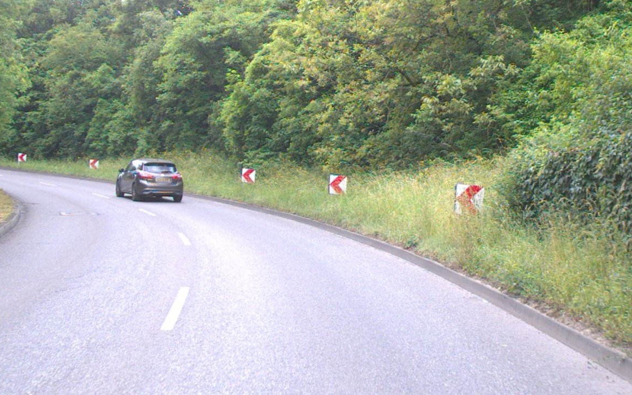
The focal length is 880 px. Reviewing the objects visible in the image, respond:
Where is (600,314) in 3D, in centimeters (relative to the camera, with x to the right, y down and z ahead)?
(251, 99, 761)

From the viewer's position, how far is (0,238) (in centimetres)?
1821

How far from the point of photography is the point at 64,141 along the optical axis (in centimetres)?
5917

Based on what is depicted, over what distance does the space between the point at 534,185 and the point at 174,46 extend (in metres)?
34.7

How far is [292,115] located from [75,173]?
2067 centimetres

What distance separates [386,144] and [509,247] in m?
17.8

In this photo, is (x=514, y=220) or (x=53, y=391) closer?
(x=53, y=391)

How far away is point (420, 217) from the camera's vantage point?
1566cm

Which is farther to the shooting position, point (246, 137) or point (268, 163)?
point (246, 137)

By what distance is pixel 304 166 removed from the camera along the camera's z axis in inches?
1478

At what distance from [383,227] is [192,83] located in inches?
1249

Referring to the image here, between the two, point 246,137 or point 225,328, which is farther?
point 246,137

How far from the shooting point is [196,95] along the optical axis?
48220 millimetres

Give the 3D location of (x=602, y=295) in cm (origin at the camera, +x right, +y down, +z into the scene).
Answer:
(275, 90, 826)

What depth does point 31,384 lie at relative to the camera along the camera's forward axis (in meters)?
6.57

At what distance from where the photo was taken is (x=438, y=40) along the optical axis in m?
26.0

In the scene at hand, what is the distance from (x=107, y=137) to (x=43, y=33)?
57.8 feet

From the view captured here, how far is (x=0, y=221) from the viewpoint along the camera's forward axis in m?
20.4

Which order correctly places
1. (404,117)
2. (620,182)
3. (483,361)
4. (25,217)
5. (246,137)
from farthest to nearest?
(246,137) → (404,117) → (25,217) → (620,182) → (483,361)

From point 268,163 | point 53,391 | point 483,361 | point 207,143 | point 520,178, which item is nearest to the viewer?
point 53,391

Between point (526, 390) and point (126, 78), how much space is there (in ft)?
170

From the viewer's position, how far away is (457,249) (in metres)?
13.1

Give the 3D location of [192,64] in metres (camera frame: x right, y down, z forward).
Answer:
(-6.28, -6.47, 45.52)
